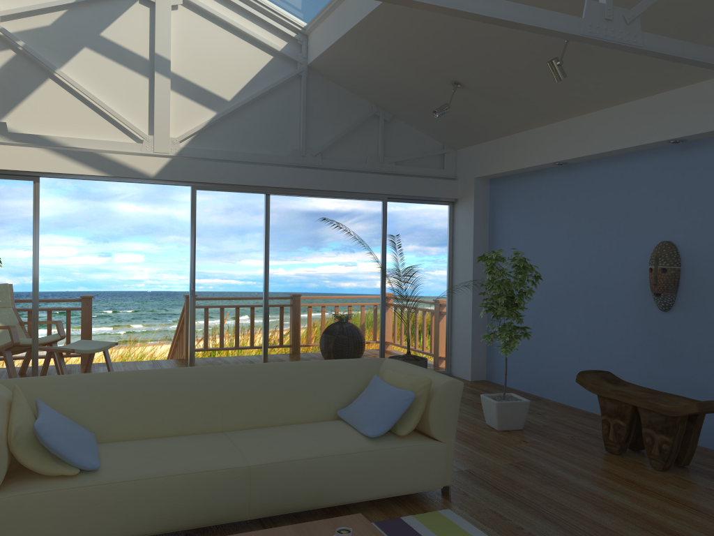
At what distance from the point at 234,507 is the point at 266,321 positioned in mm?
3354

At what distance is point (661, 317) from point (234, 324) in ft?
12.3

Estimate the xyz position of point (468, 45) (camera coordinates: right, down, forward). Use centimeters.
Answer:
(87, -174, 483)

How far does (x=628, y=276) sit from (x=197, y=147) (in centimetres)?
400

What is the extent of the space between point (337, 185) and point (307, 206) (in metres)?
0.38

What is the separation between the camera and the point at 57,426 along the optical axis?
2757 mm

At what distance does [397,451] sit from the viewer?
3.21m

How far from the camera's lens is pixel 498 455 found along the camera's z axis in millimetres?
4152

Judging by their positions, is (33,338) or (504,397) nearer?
(504,397)

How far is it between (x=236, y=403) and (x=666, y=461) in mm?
2666

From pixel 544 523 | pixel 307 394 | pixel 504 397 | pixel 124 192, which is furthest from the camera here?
pixel 124 192

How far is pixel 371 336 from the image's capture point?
6.62 meters

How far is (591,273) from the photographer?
540 cm

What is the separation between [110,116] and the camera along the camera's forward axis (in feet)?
18.2

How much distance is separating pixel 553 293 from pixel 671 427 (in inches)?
84.4

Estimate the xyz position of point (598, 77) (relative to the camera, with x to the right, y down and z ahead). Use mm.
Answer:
(1808, -1422, 4628)

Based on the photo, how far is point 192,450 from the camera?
301 cm

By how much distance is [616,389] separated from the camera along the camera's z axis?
13.9 ft

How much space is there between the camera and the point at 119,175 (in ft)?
18.0

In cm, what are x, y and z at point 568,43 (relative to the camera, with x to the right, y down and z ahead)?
(149, -158, 436)

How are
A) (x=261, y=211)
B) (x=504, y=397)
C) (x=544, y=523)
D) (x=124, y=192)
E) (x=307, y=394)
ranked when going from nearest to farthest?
(x=544, y=523) < (x=307, y=394) < (x=504, y=397) < (x=261, y=211) < (x=124, y=192)

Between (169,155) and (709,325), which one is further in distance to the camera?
(169,155)

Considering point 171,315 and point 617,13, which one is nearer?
point 617,13
